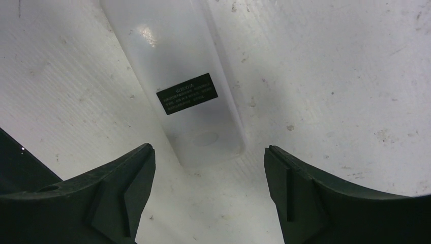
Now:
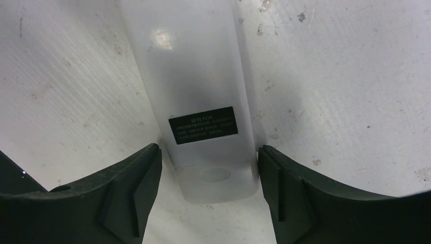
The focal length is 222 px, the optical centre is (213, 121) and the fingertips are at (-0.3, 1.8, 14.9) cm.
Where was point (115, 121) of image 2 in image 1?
[108, 95]
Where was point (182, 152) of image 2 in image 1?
[173, 122]
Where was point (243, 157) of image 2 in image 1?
[227, 119]
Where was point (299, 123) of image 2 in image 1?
[273, 92]
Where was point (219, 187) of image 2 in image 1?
[210, 150]
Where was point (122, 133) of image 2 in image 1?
[115, 107]
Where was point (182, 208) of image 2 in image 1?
[172, 176]
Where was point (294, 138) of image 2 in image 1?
[269, 105]
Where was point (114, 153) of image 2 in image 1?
[108, 126]
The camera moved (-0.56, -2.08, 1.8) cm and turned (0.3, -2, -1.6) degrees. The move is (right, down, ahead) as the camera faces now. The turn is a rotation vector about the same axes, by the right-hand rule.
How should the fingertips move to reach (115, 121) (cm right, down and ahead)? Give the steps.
Same point in image 1: (108, 95)
Lens distortion: small
Corrected for the turn = (108, 95) rotated by (-0.3, 2, 1.6) degrees = (118, 94)
Shift in y = 94 - 121 = -27 px
Pixels from centre = 94 - 121 = -27 px
Depth = (focal length × move down - pixels from centre × move ahead) / shift = (222 × (-2.08) - (-27) × 1.8) / (-27) = (-461.76 - (-48.6)) / (-27) = -413.16 / (-27) = 15.3 cm
Right of the camera = (x - centre x) × depth / focal length = (115 - 213) × 15.3 / 222 = -6.8 cm
Down from the camera = (y - centre y) × depth / focal length = (121 - 121) × 15.3 / 222 = 0.0 cm
Offset = (right, down, depth) - fingertips = (-6.8, 0.0, 15.3) - (-0.3, 1.8, 14.9) = (-6.5, -1.8, 0.4) cm
Between the fingers? no
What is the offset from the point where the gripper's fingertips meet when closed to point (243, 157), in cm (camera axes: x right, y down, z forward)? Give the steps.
Same point in image 1: (227, 119)
Lens distortion: small
Corrected for the turn = (227, 119) rotated by (-0.3, 2, 1.6) degrees = (235, 121)
Shift in y = 121 - 157 = -36 px
Pixels from centre = 121 - 121 = 0 px
Depth = (focal length × move down - pixels from centre × move ahead) / shift = (222 × (-2.08) - 0 × 1.8) / (-36) = (-461.76 - 0) / (-36) = -461.76 / (-36) = 12.8 cm
Right of the camera = (x - centre x) × depth / focal length = (243 - 213) × 12.8 / 222 = 1.7 cm
Down from the camera = (y - centre y) × depth / focal length = (157 - 121) × 12.8 / 222 = 2.1 cm
Offset = (right, down, depth) - fingertips = (1.7, 2.1, 12.8) - (-0.3, 1.8, 14.9) = (2.0, 0.3, -2.1) cm
Between the fingers? maybe
